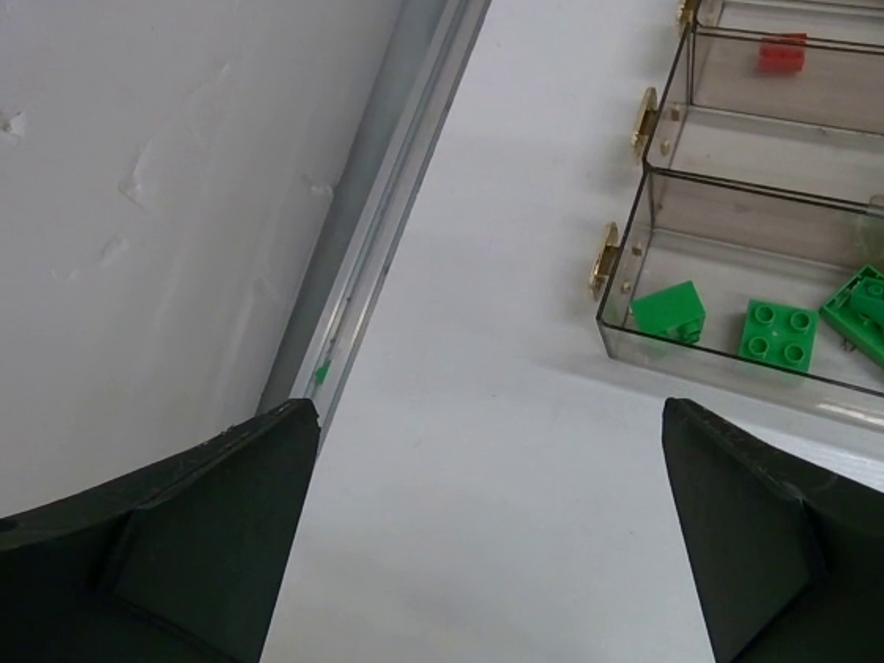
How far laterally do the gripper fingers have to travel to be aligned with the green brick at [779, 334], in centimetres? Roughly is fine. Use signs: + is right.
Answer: 13
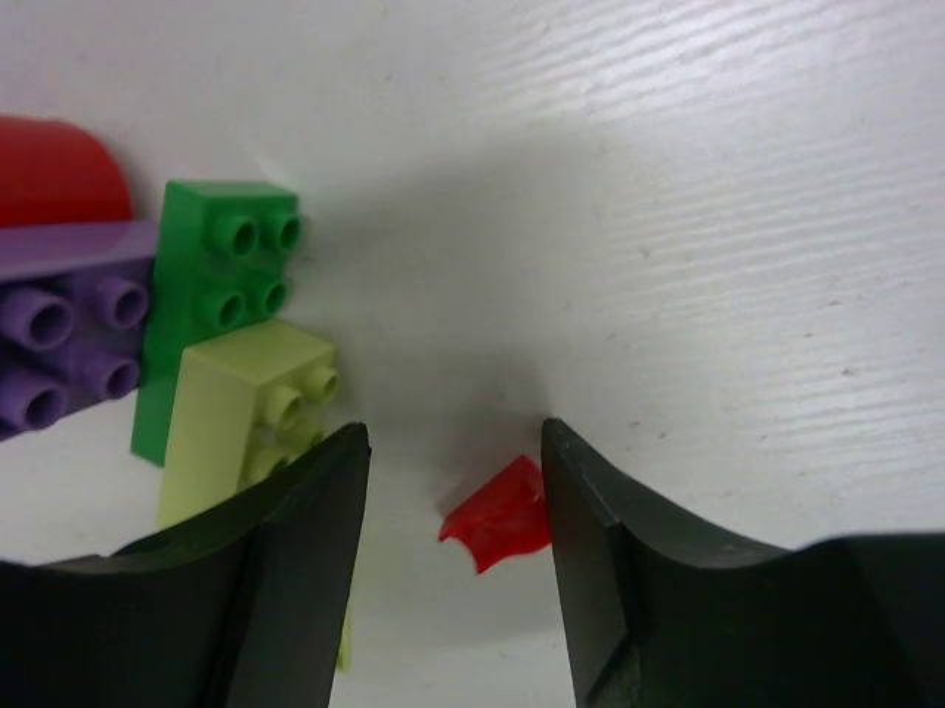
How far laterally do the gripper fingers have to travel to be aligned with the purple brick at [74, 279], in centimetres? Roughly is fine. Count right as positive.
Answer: -6
